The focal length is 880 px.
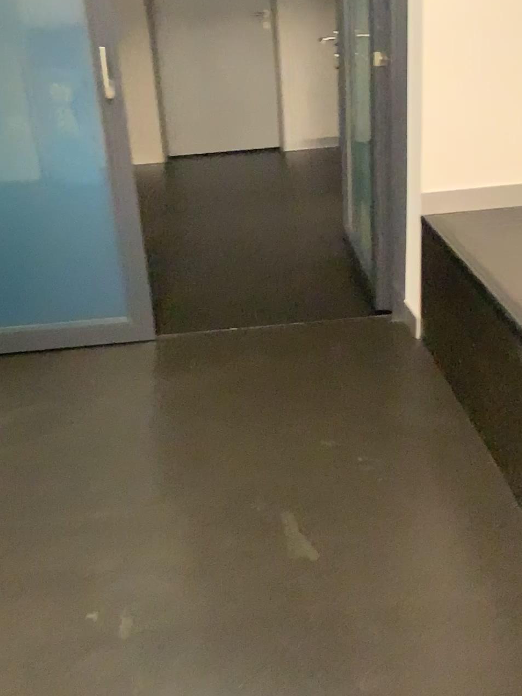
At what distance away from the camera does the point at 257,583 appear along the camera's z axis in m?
2.14

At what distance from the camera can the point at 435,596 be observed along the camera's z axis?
6.74 feet

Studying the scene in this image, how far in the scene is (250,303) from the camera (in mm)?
3809

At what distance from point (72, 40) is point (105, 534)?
1727mm

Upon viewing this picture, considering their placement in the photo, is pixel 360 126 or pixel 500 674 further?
pixel 360 126

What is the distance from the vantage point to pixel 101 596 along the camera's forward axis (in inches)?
83.9

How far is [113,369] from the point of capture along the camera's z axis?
10.7ft

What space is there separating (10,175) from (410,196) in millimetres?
1470

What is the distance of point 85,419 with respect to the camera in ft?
9.64

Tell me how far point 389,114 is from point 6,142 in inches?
55.8

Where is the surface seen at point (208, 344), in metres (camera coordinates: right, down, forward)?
(-0.21, -0.01, 3.42)

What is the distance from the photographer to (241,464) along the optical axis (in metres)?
2.63

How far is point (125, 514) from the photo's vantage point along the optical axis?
8.00ft

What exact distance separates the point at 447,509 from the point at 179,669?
2.77 ft

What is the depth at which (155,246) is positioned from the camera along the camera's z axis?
15.6 feet

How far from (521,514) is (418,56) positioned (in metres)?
1.54

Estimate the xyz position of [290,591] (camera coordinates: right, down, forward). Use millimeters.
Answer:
(71, 579, 2108)

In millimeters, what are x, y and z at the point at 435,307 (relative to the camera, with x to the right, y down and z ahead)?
(598, -138, 3023)

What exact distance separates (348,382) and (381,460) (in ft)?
1.65
